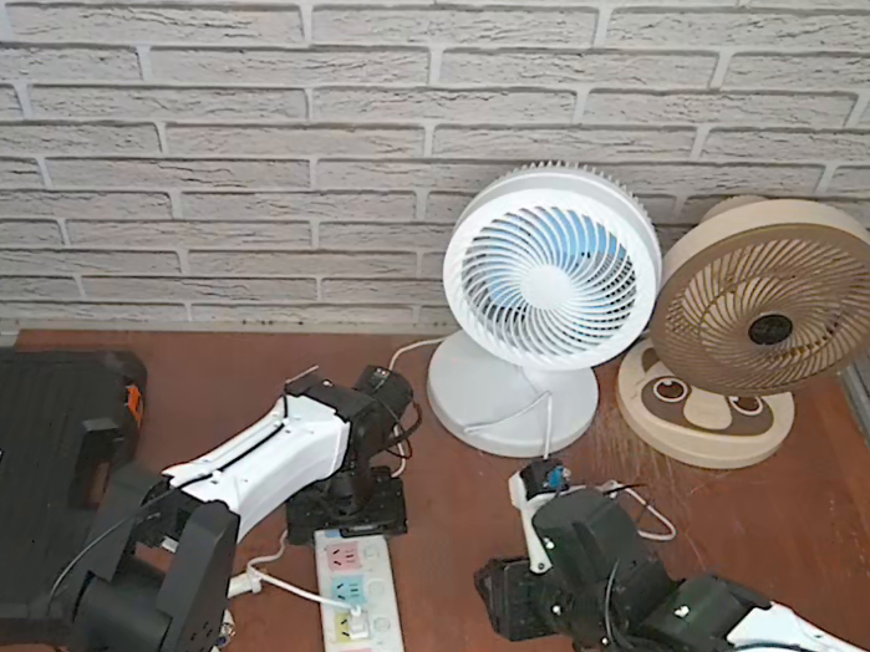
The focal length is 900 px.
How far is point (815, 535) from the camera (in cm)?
103.8
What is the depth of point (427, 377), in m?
1.150
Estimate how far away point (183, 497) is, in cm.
60.2
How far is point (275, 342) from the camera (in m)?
1.228
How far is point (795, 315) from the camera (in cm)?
92.5
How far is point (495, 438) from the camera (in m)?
1.079
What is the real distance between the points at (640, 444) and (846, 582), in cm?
27.0
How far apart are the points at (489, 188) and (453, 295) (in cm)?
12.0
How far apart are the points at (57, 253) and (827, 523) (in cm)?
100.2
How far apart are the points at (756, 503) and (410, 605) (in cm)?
43.3
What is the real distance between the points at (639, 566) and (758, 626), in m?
0.090
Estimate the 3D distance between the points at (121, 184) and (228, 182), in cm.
12.9
